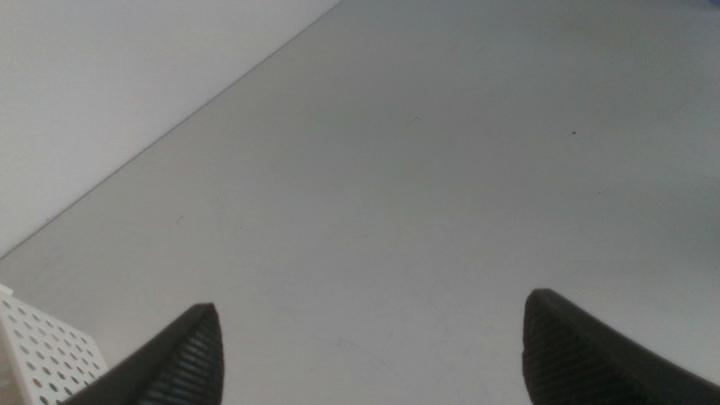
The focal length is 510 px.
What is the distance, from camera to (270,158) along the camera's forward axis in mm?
572

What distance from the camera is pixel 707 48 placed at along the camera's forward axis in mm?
503

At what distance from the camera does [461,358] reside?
41.6 cm

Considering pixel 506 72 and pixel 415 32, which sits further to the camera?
pixel 415 32

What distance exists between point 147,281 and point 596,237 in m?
0.434

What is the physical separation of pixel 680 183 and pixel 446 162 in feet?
0.669

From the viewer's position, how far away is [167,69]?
572 mm

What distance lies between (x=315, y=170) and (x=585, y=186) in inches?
10.49

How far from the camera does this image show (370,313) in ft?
1.488

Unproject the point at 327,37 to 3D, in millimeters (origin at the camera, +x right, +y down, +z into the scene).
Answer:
(-40, -209, 648)

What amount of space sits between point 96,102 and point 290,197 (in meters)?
0.230

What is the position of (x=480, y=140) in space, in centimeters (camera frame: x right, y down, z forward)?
(12.3, -6.3, 51.6)

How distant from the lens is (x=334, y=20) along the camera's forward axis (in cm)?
66.1

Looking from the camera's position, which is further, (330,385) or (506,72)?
(506,72)

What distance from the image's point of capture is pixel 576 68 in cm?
53.1

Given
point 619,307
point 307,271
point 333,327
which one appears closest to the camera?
point 619,307

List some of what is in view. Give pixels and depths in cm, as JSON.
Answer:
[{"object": "dustbin", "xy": [41, 354], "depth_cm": 39.8}]

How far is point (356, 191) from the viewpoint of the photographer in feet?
1.712
